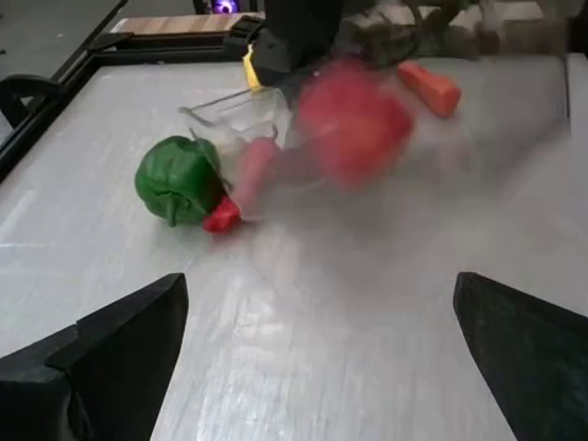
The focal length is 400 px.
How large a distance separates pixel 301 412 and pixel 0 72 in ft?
10.342

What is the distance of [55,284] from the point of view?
35.9cm

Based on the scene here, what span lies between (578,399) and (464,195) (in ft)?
1.149

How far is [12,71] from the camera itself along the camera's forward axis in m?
2.520

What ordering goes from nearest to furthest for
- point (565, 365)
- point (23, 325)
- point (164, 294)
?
point (565, 365) → point (164, 294) → point (23, 325)

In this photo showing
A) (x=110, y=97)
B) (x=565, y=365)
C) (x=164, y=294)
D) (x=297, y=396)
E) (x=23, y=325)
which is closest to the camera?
(x=565, y=365)

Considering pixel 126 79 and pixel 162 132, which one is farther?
pixel 126 79

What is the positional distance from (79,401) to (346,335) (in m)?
0.264

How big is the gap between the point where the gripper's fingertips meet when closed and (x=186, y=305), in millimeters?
37

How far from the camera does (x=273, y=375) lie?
28.9 cm

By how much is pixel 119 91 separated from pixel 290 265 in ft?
1.358

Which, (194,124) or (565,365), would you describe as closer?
(565,365)

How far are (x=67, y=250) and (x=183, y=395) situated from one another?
0.657ft

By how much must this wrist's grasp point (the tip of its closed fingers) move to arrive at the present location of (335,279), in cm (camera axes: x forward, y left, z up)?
(23.1, -2.7, -3.1)

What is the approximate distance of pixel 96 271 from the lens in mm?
366

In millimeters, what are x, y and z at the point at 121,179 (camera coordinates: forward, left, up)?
(449, 197, 47)

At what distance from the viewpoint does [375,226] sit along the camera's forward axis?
14.76 inches

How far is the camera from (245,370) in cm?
29.3

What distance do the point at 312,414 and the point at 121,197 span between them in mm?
301

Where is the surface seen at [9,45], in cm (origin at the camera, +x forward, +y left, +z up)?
(279.5, 205.6, 126.0)

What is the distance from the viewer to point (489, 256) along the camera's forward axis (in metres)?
0.343

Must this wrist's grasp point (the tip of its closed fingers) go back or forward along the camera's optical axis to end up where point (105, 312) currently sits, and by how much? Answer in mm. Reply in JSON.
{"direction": "back", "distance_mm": 30}

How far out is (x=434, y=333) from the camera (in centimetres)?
30.2

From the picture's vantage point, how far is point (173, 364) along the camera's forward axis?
0.313ft

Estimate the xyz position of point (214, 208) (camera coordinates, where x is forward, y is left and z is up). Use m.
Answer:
(0.371, 0.074, 0.011)

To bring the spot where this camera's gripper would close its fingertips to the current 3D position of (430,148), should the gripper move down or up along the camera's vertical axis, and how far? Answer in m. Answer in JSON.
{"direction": "up", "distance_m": 0.099}

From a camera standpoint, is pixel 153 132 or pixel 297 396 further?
pixel 153 132
